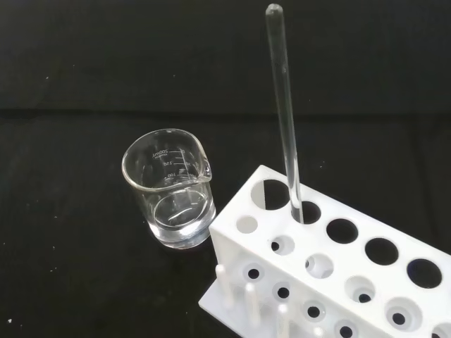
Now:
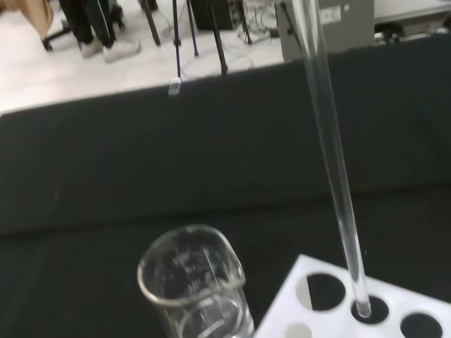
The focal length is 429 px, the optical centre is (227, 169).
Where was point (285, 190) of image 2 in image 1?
[260, 102]
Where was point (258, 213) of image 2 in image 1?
[234, 120]
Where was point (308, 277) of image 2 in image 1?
[265, 181]
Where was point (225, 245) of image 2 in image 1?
[199, 148]
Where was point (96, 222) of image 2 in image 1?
[83, 109]
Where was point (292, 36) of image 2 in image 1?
out of view
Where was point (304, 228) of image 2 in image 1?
[272, 139]
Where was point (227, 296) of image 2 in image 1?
[196, 188]
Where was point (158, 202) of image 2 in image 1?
[142, 98]
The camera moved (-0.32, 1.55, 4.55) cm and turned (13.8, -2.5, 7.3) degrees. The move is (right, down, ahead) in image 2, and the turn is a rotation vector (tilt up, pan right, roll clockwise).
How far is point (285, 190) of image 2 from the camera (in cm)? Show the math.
Same point in image 1: (260, 102)
Lens distortion: small
Corrected for the turn = (260, 102) rotated by (-13.8, 2.5, -7.3) degrees = (276, 201)
Parallax in y = 201 − 190 = 11 px
Pixels from centre = 201 − 169 = 32 px
Depth = (focal length × move down − pixels from centre × move ahead) ÷ parallax = (429 × 1.55 − 32 × 4.55) ÷ 11 = (664.95 − 145.6) ÷ 11 = 519.35 ÷ 11 = 47.2 cm
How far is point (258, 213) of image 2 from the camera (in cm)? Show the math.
Same point in image 1: (234, 120)
Lens distortion: small
Corrected for the turn = (234, 120) rotated by (-13.8, 2.5, -7.3) degrees = (253, 222)
Parallax in y = 222 − 213 = 9 px, too small to triangulate
Depth by eye ≈ 46.2 cm
